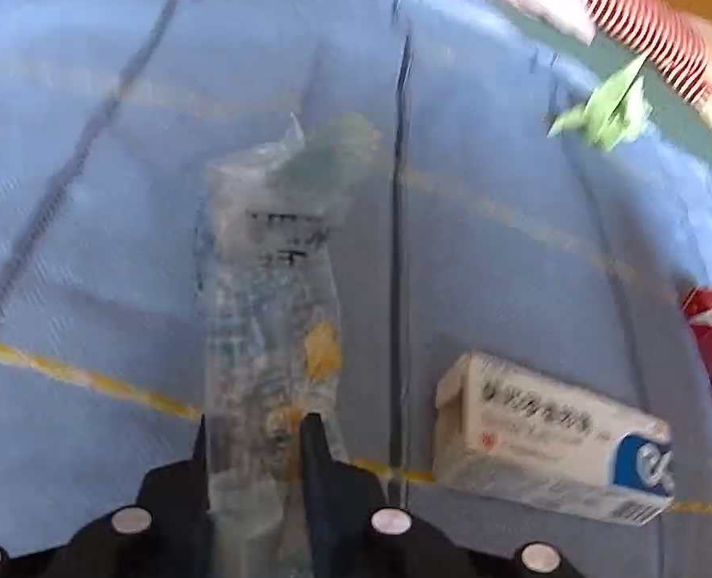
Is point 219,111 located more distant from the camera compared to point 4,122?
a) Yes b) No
a)
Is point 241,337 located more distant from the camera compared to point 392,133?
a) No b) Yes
a)
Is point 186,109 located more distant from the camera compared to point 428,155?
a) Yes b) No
b)
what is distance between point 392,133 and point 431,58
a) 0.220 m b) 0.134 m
b)
